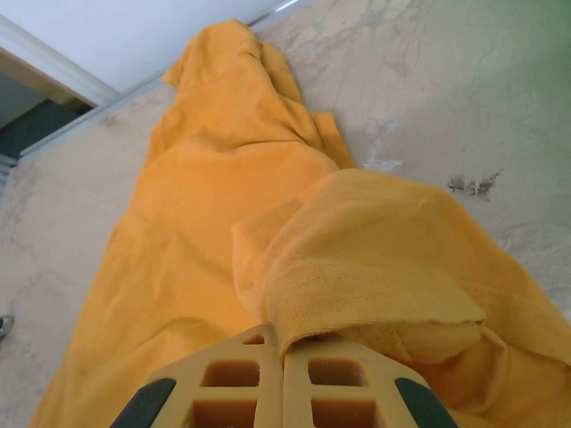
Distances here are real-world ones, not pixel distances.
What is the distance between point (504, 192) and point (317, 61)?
8.90 inches

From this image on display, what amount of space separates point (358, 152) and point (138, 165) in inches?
12.36

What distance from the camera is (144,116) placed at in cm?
51.3

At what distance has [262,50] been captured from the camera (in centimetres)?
39.1

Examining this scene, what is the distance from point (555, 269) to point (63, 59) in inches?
28.63

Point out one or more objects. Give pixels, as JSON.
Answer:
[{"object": "shirt", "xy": [375, 259]}]

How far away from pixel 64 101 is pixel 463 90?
2.324ft

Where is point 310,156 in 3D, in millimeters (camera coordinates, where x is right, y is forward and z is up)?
(23, 300, 47)

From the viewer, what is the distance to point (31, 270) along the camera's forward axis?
53.9cm

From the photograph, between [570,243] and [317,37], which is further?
[317,37]

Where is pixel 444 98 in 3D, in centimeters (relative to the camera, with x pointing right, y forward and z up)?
(13.1, 28.4, 9.2)

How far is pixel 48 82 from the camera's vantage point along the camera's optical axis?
636 millimetres

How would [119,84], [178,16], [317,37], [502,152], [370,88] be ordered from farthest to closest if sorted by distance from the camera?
[119,84] > [178,16] > [317,37] > [370,88] > [502,152]

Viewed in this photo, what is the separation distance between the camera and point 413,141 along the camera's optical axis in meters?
0.286

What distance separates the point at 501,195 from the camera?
240 millimetres

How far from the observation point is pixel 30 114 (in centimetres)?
292.1

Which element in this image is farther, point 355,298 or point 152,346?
point 152,346

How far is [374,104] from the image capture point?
31.6cm
